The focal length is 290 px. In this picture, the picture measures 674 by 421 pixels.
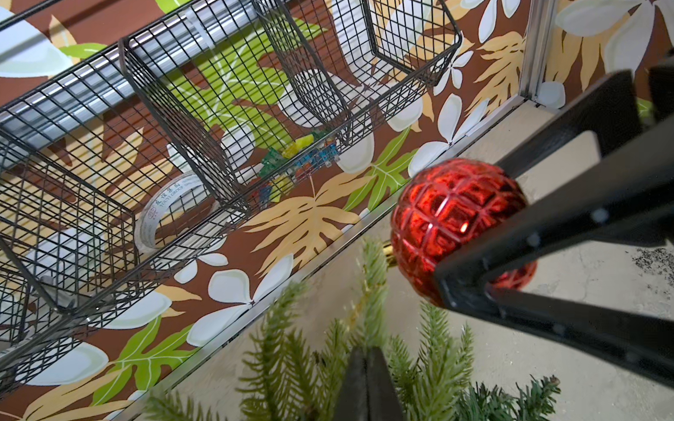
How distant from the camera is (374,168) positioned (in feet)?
1.743

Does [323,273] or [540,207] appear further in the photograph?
[323,273]

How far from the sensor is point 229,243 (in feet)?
1.536

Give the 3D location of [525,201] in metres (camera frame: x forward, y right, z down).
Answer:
(0.092, 0.064, -0.003)

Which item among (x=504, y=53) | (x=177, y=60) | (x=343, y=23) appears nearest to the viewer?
(x=177, y=60)

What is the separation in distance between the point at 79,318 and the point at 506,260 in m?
0.265

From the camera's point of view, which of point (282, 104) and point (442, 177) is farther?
point (282, 104)

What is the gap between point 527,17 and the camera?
1.658 ft

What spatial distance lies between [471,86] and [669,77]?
51.8 cm

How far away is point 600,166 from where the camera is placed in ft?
0.198

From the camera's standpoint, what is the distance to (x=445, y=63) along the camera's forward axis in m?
0.253

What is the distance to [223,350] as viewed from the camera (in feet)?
1.722

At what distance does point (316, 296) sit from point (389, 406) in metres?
0.458

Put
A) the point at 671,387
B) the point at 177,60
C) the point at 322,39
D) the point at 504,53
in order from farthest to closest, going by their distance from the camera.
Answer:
the point at 504,53, the point at 322,39, the point at 177,60, the point at 671,387

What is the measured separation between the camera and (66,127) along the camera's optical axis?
0.870ft

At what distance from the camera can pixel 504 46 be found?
0.519 metres

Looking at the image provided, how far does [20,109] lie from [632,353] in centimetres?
37.7

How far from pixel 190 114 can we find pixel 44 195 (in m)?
0.153

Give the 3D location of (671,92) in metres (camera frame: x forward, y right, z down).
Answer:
(0.079, 0.105, -0.035)

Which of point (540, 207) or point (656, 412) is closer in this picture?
point (540, 207)

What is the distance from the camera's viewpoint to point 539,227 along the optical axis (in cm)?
6.6

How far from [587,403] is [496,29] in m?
0.542

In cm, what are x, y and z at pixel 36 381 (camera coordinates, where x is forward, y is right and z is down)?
(44.2, -40.0, 21.5)
